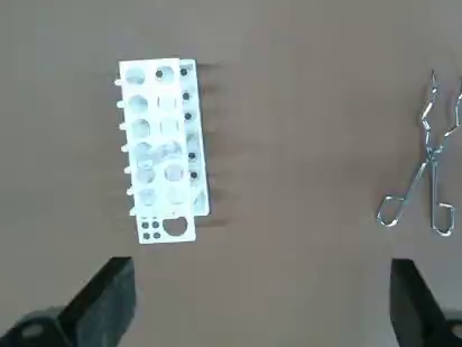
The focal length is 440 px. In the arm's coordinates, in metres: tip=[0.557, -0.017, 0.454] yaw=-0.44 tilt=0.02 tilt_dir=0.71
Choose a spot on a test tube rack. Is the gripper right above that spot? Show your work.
Test tube rack: at (159, 149)
Spot straight below the gripper: (286, 124)
Offset right in the image ≈ -0.148 m
Offset up in the image ≈ -0.020 m
Image right, in the arm's axes = (cos(yaw), sin(yaw)) = (cos(-0.44), sin(-0.44)) = (0.905, -0.426)
Image up, in the arm's axes = (-sin(yaw), cos(yaw)) = (0.426, 0.905)
Move = offset right × image right + offset up × image up = -0.148 × (0.905, -0.426) + (-0.020) × (0.426, 0.905) = (-0.142, 0.045) m
Target = tip + move = (0.557, -0.017) + (-0.142, 0.045) = (0.415, 0.028) m
Length of the move = √((-0.142)² + 0.045²) = 0.149 m
Lined up (within 0.02 m)? 0.149 ≥ 0.02, so no
